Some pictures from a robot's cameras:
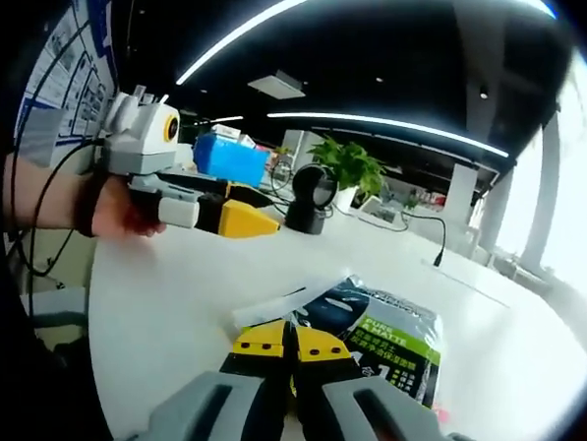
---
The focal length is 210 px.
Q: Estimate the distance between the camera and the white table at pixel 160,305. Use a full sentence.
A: The estimated depth of the white table at pixel 160,305 from the camera is 125 mm.
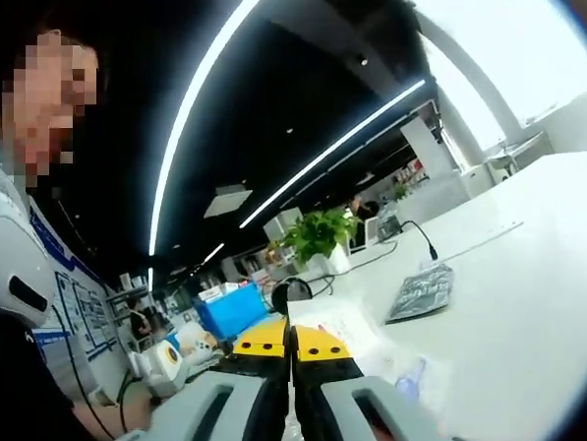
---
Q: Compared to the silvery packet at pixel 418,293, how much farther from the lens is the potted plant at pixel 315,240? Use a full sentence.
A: With the silvery packet at pixel 418,293 set to zero depth, the potted plant at pixel 315,240 sits at 588 mm.
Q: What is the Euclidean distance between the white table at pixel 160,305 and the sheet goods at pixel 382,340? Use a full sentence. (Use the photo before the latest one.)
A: The sheet goods at pixel 382,340 lie at a distance from the white table at pixel 160,305 of about 164 mm.
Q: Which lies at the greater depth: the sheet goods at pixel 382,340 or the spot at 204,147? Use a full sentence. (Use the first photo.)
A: Ranking the sheet goods at pixel 382,340 and the spot at 204,147 by depth, the farther comes out as the spot at 204,147.
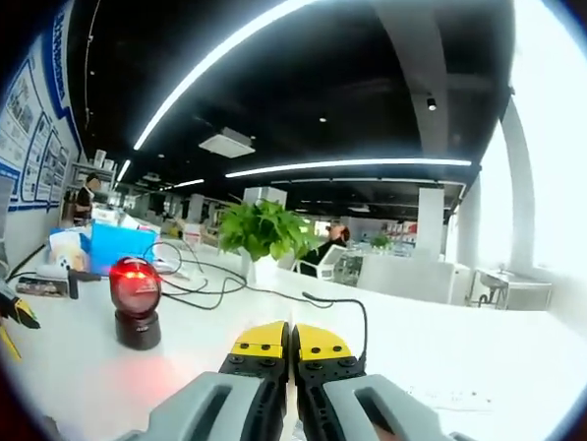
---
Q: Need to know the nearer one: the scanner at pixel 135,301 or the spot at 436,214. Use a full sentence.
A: The nearer to the camera, of the scanner at pixel 135,301 and the spot at 436,214, is the scanner at pixel 135,301.
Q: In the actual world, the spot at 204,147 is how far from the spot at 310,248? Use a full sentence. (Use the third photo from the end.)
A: The segment joining the spot at 204,147 and the spot at 310,248 has a length of 471 mm.
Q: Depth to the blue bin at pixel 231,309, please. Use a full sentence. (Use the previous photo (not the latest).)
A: The depth of the blue bin at pixel 231,309 is 665 mm.
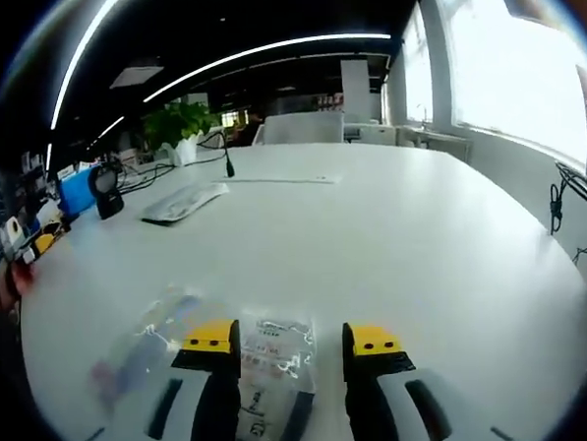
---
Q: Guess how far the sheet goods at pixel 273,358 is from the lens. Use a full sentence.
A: From the lens, the sheet goods at pixel 273,358 are about 110 mm away.
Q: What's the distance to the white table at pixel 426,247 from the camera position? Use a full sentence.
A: The camera is separated from the white table at pixel 426,247 by 190 mm.
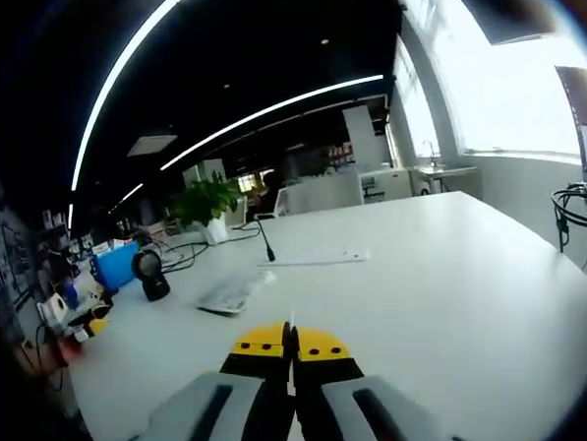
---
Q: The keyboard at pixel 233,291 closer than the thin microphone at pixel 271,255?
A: Yes
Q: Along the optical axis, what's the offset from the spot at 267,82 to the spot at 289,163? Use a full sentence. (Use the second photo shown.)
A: Taking the spot at 267,82 as the reference, the spot at 289,163 is farther away by 2039 mm.
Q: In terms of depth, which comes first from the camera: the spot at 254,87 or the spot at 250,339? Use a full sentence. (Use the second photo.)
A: The spot at 254,87 and the spot at 250,339 differ in depth, and the closer of them is the spot at 250,339.
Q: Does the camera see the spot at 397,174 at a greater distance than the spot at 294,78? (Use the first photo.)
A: Yes
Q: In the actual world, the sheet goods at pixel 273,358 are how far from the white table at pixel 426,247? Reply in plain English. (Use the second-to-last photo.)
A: Straight-line distance, the sheet goods at pixel 273,358 to the white table at pixel 426,247: 184 mm.
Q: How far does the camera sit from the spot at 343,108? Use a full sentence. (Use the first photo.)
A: The spot at 343,108 is at a depth of 3908 mm.
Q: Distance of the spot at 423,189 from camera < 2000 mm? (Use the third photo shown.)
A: No
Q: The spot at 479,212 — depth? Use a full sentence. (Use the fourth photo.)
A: The photo places the spot at 479,212 at a depth of 240 mm.
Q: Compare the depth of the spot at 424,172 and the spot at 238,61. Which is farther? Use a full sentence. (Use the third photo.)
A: As for the spot at 424,172 and the spot at 238,61, the farther away is the spot at 424,172.
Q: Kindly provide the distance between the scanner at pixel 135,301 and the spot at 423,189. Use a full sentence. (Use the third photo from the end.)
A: As the crow flies, the scanner at pixel 135,301 to the spot at 423,189 is 5561 mm.
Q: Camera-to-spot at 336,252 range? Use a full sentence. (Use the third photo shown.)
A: The distance between the lens and the spot at 336,252 is 2703 mm.
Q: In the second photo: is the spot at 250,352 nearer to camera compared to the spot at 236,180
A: Yes
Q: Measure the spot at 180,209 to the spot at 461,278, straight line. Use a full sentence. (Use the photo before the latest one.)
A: The segment joining the spot at 180,209 and the spot at 461,278 has a length of 395 mm.
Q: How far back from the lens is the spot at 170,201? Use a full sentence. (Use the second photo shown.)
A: The z-distance from the camera to the spot at 170,201 is 3448 mm.
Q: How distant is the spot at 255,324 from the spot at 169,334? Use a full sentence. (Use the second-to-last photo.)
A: distance from the spot at 169,334 to the spot at 255,324 is roughly 72 mm
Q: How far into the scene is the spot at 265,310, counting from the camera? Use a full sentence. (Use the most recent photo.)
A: Measured from the camera, the spot at 265,310 is 337 mm away.
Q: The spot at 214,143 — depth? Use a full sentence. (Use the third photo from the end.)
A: By my estimate, the spot at 214,143 is 3819 mm from the camera.
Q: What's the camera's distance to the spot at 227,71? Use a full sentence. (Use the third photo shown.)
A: The camera's distance to the spot at 227,71 comes out to 2072 mm.
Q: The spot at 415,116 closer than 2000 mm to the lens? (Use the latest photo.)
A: No
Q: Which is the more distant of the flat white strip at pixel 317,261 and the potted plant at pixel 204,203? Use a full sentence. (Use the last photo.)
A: Checking the flat white strip at pixel 317,261 against the potted plant at pixel 204,203, the farther from the camera turns out to be the potted plant.
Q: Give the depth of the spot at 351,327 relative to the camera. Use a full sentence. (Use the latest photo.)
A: The spot at 351,327 lies at roughly 247 mm from the camera.
